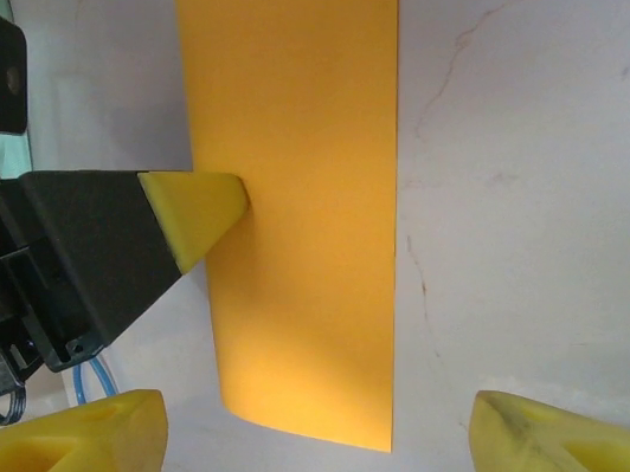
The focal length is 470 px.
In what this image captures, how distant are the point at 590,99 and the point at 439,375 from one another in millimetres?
95

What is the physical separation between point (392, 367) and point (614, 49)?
0.12 metres

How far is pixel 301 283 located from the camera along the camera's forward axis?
203mm

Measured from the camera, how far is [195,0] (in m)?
0.22

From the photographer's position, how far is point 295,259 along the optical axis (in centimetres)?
20.2

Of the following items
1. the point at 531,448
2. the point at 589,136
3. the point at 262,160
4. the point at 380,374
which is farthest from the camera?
the point at 262,160

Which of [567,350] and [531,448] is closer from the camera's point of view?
[531,448]

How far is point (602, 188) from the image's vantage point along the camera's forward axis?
0.362 feet

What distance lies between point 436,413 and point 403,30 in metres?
0.13

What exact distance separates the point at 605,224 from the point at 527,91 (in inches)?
1.50

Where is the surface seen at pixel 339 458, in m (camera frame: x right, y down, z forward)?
(0.011, 0.101, 0.207)

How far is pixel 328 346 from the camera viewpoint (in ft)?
0.65

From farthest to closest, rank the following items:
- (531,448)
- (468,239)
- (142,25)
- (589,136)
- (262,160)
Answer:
(142,25)
(262,160)
(468,239)
(589,136)
(531,448)

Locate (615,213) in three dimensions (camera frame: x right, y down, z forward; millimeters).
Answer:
(71, -5, 109)

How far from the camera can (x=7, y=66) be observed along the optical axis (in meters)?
0.18

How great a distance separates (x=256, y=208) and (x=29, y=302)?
100mm

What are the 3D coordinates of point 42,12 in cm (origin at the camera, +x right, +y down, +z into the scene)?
(-23.5, -19.3, 40.1)

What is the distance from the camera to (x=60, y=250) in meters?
0.14

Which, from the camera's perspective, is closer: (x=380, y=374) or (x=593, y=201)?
(x=593, y=201)

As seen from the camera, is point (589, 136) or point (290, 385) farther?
point (290, 385)

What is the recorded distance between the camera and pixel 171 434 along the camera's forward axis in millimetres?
368

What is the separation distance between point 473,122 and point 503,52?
1.9 cm

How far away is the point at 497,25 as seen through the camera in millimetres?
121
